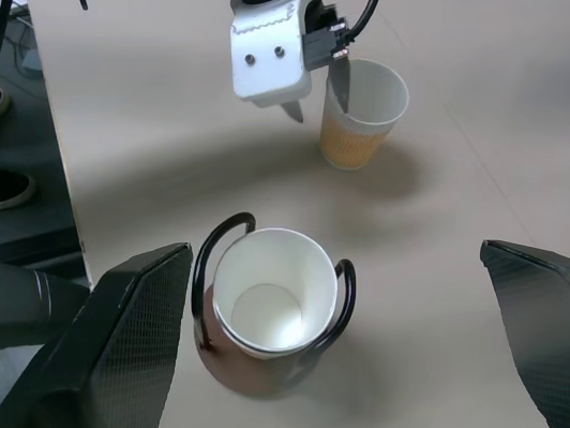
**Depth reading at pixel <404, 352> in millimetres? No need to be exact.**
354

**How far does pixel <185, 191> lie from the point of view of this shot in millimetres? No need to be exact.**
398

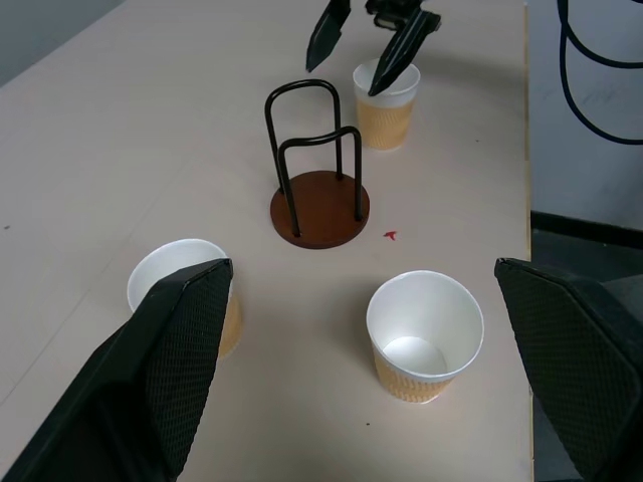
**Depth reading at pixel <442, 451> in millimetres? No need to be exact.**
276

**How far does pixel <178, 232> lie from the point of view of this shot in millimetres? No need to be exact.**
411

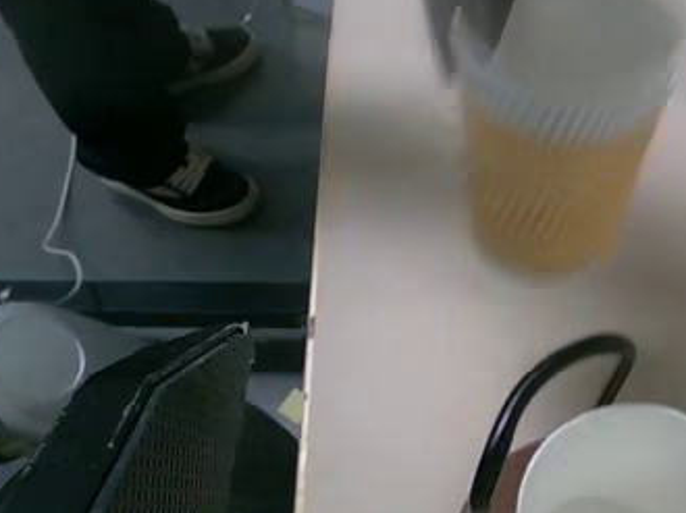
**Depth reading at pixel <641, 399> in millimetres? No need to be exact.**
339

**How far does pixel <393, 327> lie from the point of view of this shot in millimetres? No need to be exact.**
373

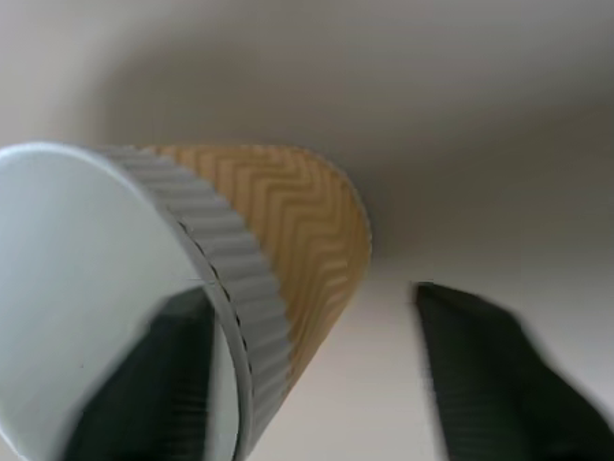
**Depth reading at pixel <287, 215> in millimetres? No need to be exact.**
116

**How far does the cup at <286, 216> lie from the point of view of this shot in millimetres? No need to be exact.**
115

